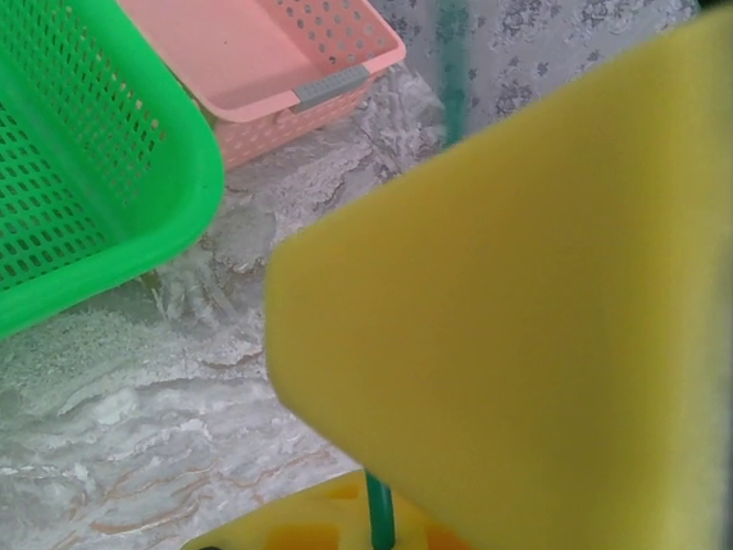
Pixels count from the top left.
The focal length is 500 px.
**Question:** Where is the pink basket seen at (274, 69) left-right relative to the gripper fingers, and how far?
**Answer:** 9.5 centimetres left.

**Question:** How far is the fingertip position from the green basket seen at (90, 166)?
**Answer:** About 31.2 centimetres.

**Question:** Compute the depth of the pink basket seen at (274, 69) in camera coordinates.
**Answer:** About 44.8 centimetres.

